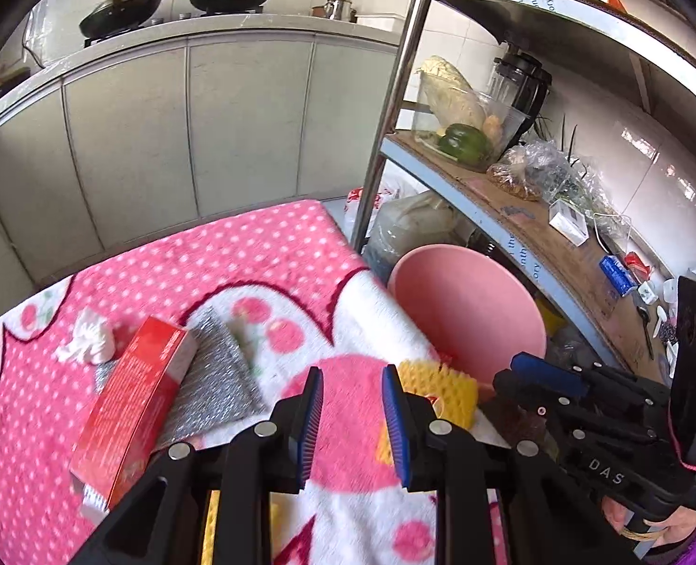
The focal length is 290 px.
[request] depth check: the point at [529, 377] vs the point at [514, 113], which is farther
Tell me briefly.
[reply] That would be the point at [514, 113].
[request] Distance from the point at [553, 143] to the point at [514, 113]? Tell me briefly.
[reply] Roughly 9.5 centimeters in a straight line.
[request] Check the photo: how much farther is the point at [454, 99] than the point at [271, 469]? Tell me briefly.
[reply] 38.6 centimeters.
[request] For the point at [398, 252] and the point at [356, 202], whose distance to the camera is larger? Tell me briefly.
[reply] I'd go with the point at [356, 202].
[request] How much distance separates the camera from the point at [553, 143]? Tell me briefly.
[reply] It's roughly 40.1 centimeters from the lens.
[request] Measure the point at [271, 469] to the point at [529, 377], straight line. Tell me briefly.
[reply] It's about 15.2 centimeters.
